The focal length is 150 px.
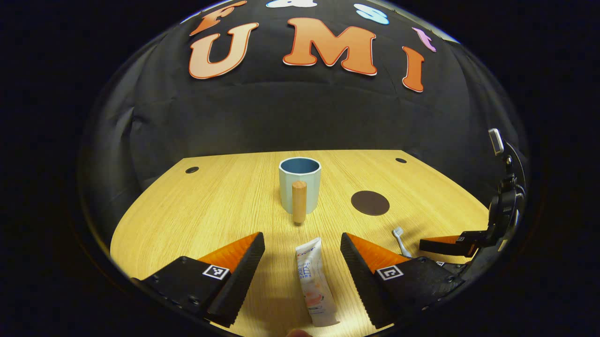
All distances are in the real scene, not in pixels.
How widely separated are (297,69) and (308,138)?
0.298m

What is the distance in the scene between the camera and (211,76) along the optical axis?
14.74 inches

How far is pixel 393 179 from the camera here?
0.390m

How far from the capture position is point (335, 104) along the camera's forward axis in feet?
1.580

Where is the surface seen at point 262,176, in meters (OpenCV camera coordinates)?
(-0.106, 0.014, 0.415)

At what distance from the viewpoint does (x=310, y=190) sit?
0.840 feet

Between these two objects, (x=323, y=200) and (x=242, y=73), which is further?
(x=242, y=73)

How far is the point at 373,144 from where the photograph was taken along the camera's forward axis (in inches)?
23.08

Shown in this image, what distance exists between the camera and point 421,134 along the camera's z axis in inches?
21.49

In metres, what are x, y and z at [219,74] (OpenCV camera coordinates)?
(-0.297, -0.409, 0.374)

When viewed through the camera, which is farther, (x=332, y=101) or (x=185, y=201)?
(x=332, y=101)

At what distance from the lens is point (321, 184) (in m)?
0.375

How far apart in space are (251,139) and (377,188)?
47.9cm

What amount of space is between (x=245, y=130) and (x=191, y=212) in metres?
0.388

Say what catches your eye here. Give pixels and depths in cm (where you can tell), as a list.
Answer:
- toothpaste (313, 281)
- coaster (370, 202): 30.0 cm
- table (197, 206): 28.6 cm
- cup (300, 185): 21.9 cm

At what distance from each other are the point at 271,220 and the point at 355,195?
19.7 centimetres

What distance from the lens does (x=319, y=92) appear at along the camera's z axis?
454mm

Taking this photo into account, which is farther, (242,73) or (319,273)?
(242,73)
